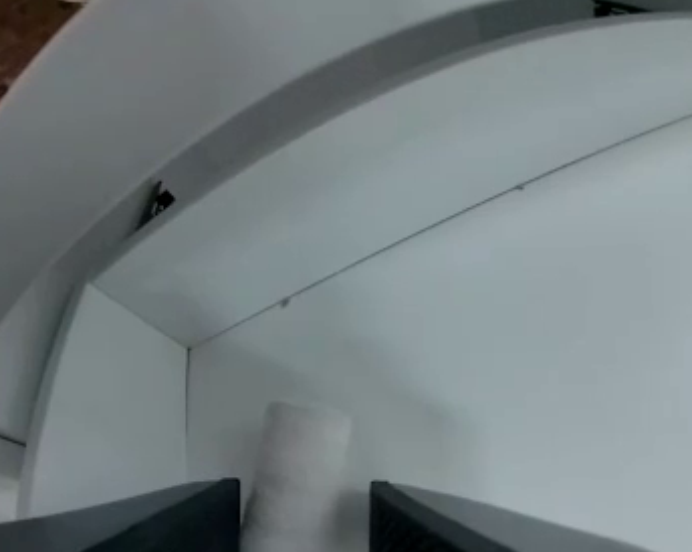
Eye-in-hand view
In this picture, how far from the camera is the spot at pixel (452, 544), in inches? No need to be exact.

approximately 2 in

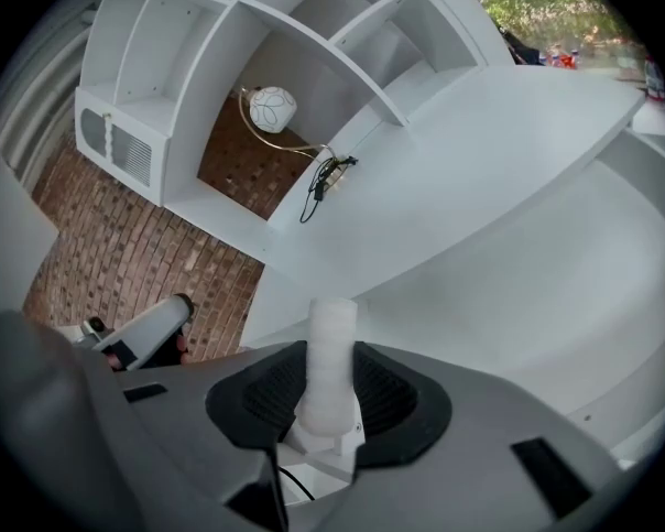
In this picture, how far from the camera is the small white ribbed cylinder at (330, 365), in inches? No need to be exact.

approximately 4 in

